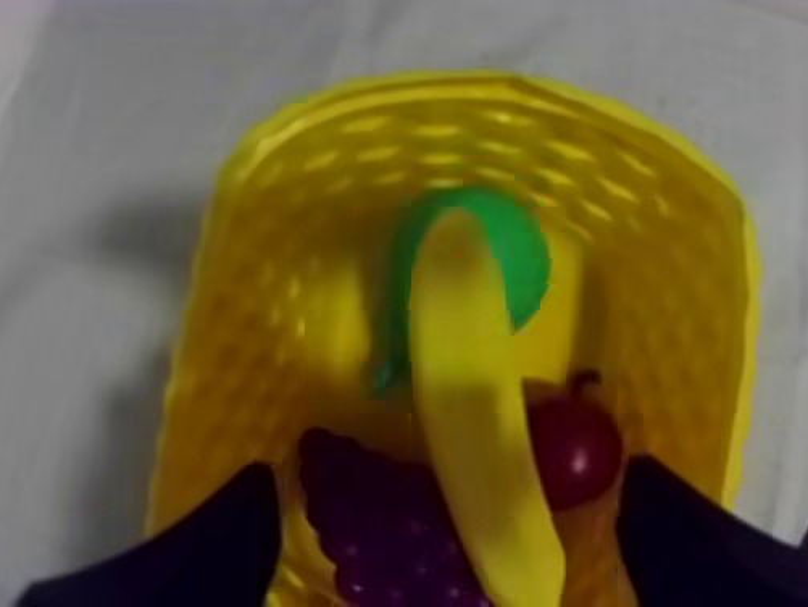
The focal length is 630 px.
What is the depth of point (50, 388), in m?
0.312
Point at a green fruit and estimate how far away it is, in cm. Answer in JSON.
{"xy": [521, 259], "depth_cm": 26.5}
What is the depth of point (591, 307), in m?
0.282
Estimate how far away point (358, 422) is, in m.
0.285
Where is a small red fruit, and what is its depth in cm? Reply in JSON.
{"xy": [576, 454], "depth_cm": 24.5}
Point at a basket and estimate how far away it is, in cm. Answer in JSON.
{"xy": [679, 309], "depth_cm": 22.9}
